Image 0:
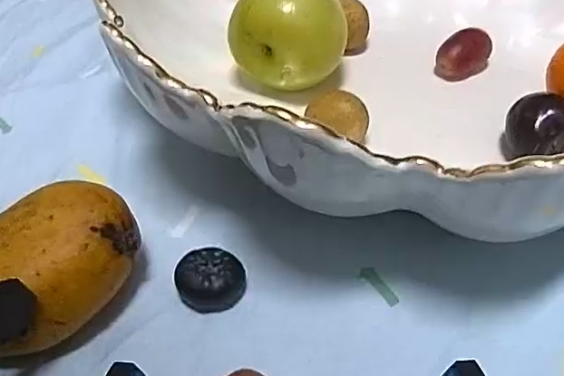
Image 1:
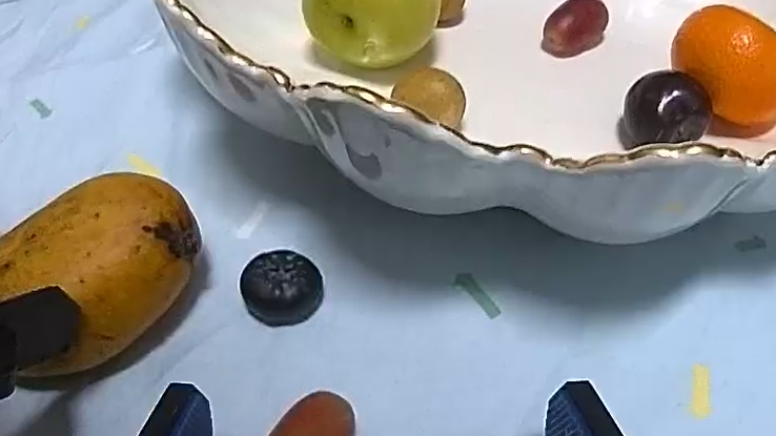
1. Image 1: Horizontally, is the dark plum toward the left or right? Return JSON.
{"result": "right"}
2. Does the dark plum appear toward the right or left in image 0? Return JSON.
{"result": "right"}
